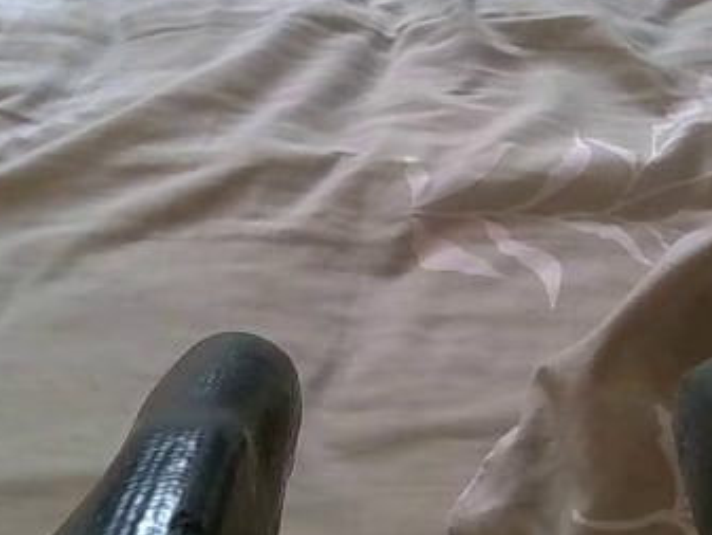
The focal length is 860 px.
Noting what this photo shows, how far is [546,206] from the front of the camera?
14.68 inches

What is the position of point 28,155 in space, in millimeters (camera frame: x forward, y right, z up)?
(407, -148, 50)

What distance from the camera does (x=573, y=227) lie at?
0.366 m

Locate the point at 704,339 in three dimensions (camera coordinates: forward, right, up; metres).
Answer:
(0.240, 0.102, -0.021)

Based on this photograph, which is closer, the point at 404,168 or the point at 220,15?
the point at 404,168

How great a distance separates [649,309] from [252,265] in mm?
176

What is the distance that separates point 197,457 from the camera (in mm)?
69

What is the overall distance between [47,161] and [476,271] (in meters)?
0.202

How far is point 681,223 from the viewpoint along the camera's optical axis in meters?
0.366

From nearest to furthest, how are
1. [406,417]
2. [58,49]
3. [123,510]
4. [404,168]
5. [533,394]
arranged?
[123,510] < [533,394] < [406,417] < [404,168] < [58,49]

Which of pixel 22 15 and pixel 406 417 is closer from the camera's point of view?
pixel 406 417

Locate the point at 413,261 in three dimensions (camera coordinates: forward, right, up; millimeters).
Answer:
(360, 25, 2)

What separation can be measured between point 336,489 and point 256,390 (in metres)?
0.221

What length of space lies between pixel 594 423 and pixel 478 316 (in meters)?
0.098

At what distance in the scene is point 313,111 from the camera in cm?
42.1

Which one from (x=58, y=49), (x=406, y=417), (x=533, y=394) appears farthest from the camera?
(x=58, y=49)

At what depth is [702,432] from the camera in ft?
0.301

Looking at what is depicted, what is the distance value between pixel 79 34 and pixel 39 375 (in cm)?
21.5

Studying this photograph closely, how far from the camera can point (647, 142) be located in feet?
1.289

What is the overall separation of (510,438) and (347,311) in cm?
9.2

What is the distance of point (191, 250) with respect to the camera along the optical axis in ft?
1.209

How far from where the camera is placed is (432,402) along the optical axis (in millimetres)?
317

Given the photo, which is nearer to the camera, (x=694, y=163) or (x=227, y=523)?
(x=227, y=523)
